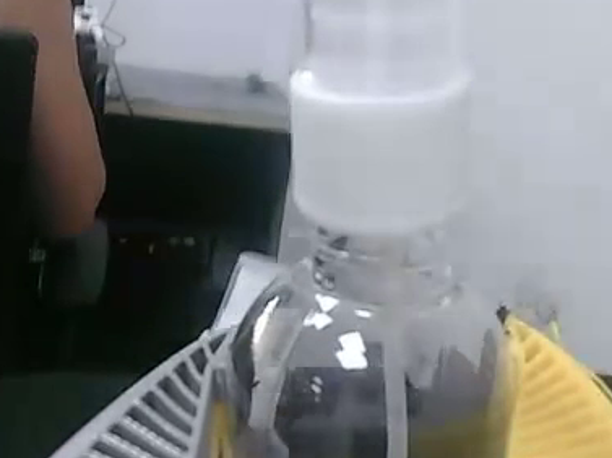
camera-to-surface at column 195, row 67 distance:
2.12 meters
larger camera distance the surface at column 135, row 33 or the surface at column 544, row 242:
The surface at column 135, row 33
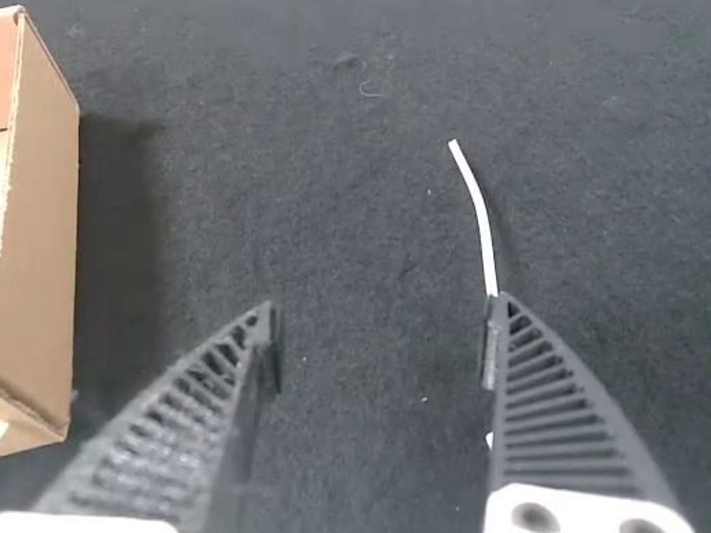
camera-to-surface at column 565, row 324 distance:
0.20 meters
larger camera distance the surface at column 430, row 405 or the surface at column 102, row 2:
The surface at column 102, row 2
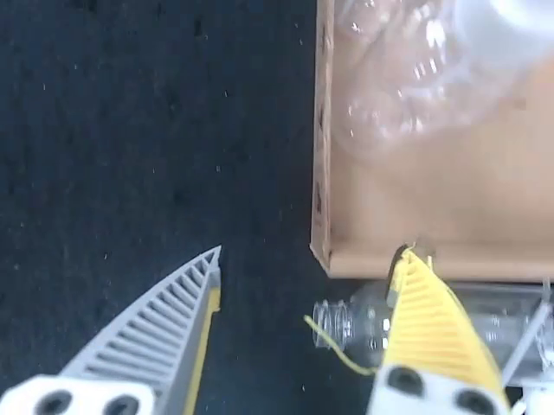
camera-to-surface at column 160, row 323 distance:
0.10 meters
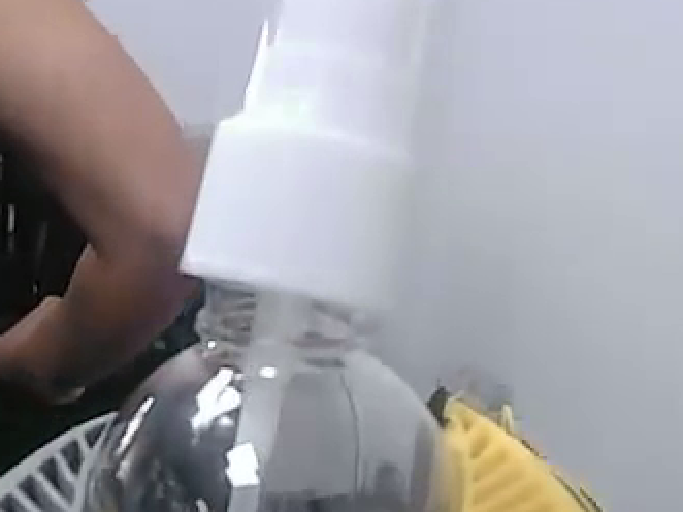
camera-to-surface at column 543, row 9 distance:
1.31 meters
